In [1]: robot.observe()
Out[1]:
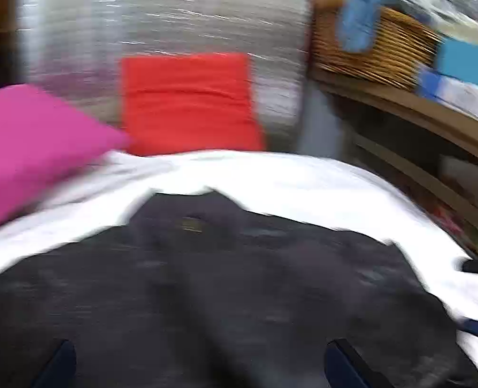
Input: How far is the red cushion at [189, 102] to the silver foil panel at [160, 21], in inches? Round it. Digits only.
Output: 13
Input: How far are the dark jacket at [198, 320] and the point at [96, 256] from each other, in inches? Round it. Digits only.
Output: 6
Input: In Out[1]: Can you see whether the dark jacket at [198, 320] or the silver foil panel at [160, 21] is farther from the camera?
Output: silver foil panel
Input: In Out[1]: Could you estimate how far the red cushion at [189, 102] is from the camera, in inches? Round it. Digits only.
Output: 31
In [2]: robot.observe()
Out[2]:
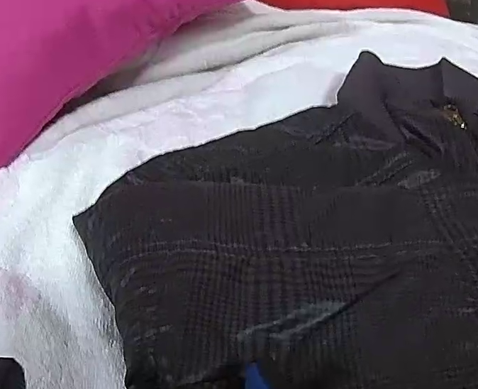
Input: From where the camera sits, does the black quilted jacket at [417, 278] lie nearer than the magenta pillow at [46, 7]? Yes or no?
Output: yes
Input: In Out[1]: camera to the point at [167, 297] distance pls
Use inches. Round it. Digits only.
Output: 10
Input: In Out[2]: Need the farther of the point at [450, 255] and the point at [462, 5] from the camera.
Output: point at [462, 5]
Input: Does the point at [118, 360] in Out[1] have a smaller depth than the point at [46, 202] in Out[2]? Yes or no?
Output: yes
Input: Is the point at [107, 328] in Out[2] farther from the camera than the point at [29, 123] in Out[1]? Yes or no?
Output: no
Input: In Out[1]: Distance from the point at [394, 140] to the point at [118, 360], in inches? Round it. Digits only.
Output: 42
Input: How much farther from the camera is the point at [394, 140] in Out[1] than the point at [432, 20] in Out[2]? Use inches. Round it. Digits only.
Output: 15
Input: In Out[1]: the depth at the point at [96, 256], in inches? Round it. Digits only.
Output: 12
